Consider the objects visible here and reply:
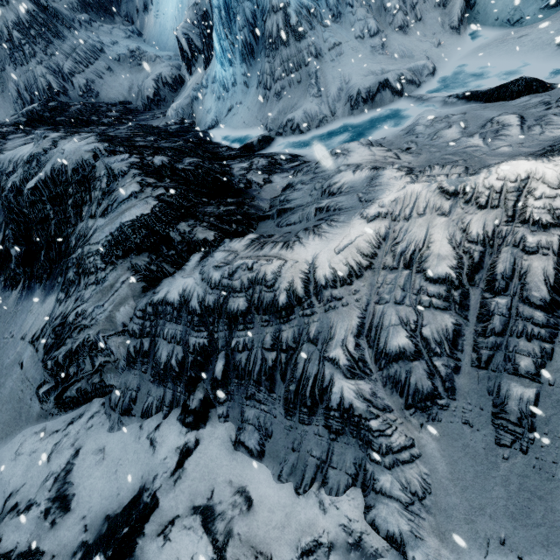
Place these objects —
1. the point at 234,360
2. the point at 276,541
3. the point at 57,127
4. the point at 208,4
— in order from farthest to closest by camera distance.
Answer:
the point at 57,127, the point at 208,4, the point at 234,360, the point at 276,541

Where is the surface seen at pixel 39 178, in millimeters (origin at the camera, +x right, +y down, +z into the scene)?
(-5341, -2247, 6227)

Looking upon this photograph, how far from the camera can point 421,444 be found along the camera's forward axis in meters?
2.75

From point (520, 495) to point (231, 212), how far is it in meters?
5.48

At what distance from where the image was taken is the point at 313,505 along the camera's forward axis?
2914 millimetres

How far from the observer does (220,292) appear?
3.83m

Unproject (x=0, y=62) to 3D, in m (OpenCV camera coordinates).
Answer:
(-16.21, -12.61, 16.23)

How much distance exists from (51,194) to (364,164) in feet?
21.8

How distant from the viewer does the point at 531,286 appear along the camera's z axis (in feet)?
8.55

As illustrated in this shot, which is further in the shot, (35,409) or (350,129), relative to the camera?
(350,129)

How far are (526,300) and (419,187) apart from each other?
1.72 meters

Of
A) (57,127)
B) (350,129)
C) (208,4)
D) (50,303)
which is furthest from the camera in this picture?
(57,127)

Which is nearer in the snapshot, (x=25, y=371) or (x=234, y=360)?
(x=234, y=360)

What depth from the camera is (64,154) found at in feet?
20.9

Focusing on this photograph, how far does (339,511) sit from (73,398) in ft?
15.3

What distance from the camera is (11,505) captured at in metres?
4.03

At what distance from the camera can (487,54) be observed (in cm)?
773

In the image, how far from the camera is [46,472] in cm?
418

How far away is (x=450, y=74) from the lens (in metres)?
7.97

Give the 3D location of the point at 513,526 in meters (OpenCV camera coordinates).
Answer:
(1.96, 2.07, 2.35)

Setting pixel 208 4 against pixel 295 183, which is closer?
pixel 295 183

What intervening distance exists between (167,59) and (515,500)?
80.1 ft

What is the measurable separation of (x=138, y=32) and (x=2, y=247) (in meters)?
23.7
